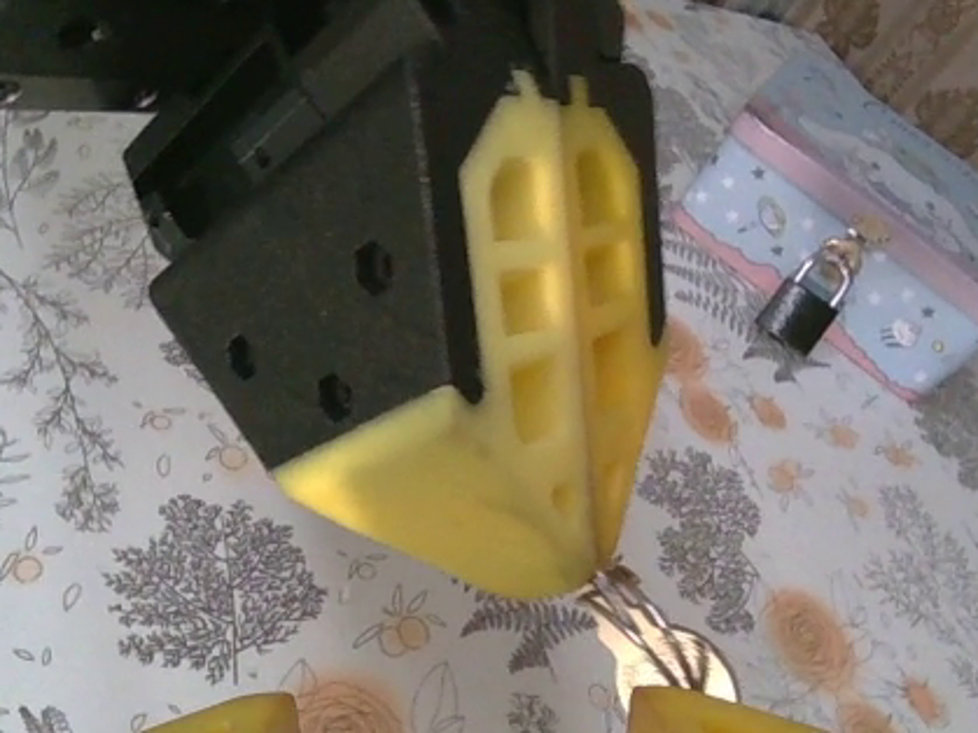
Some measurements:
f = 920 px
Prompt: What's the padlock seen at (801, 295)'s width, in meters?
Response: 0.03

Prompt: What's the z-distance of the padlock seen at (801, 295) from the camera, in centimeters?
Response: 46

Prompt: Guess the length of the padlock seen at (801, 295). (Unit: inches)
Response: 3

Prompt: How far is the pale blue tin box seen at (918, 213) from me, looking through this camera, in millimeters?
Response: 460

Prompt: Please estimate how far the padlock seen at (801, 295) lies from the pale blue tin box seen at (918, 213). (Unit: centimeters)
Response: 7

